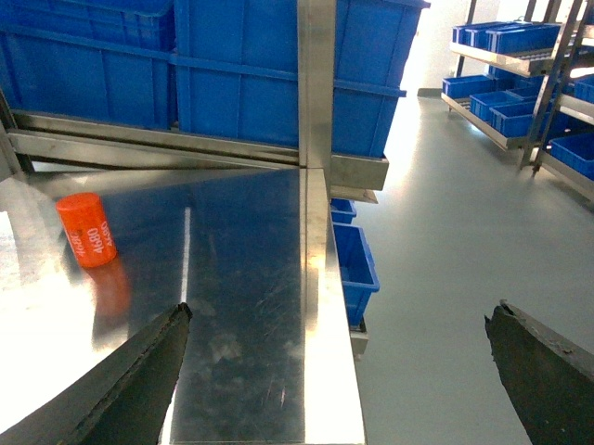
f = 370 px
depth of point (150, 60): 0.769 m.
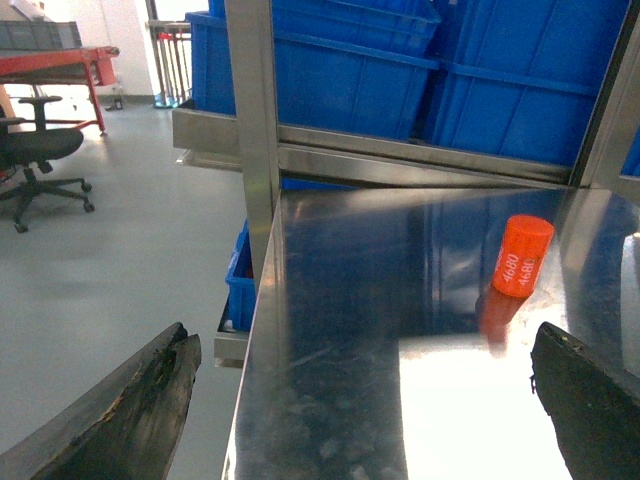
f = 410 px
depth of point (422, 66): 0.757 m.
